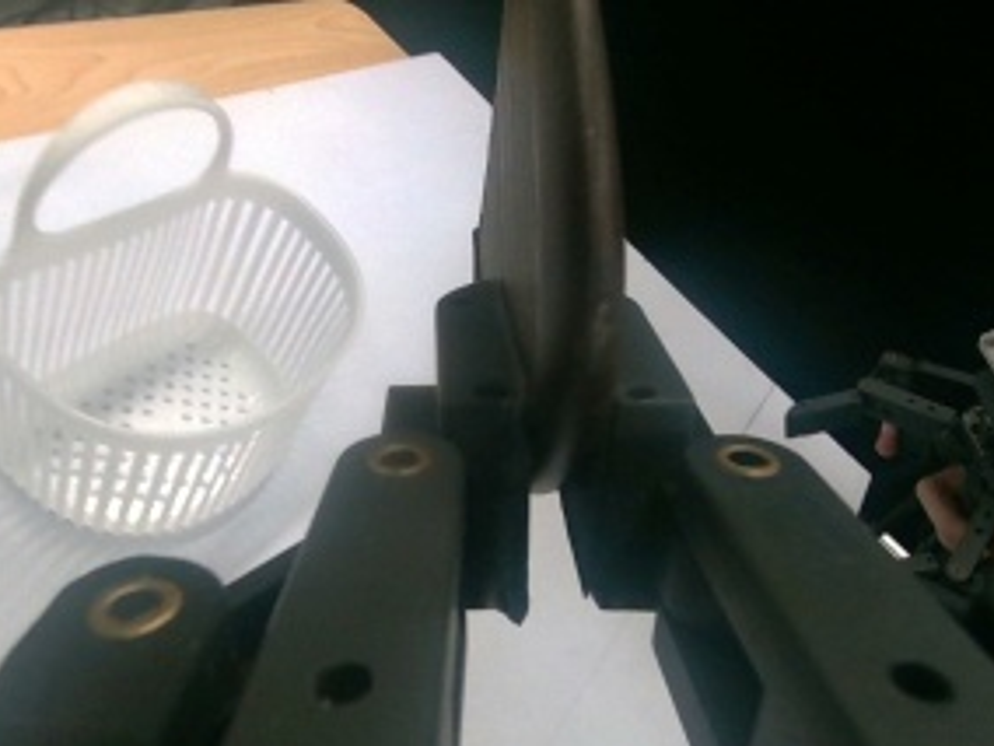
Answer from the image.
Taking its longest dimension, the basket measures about 0.146 m.
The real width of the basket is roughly 0.103 m.
